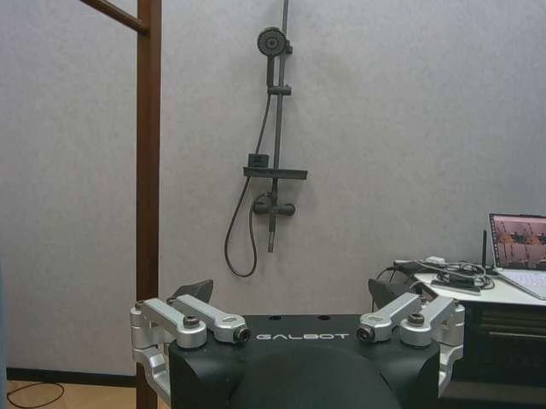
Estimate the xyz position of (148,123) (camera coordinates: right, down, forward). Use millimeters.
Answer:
(-276, -185, 728)

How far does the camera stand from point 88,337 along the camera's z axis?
1.631 metres

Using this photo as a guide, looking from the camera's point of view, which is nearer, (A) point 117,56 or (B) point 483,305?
(B) point 483,305

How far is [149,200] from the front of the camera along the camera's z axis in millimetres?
748

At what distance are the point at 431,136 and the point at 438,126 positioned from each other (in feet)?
0.182

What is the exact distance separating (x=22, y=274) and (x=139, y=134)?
1366mm

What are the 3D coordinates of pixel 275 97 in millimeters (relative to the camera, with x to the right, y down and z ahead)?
(4, -495, 1489)

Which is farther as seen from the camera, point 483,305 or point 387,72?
point 387,72

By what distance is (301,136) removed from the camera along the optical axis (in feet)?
4.965

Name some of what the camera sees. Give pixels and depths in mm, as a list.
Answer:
- laptop [518, 250]: 1319 mm
- table [490, 295]: 1095 mm
- wall shower [278, 135]: 1461 mm
- clothes rack [149, 170]: 742 mm

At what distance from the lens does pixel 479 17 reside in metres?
1.443

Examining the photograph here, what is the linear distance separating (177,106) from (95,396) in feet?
4.681

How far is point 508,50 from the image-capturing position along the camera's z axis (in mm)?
1453

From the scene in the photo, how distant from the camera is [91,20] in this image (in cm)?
148.9

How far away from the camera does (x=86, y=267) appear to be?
1596mm

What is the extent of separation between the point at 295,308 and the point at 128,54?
139.5 centimetres

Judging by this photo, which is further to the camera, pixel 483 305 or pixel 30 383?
pixel 30 383

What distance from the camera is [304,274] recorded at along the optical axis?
1.572 m
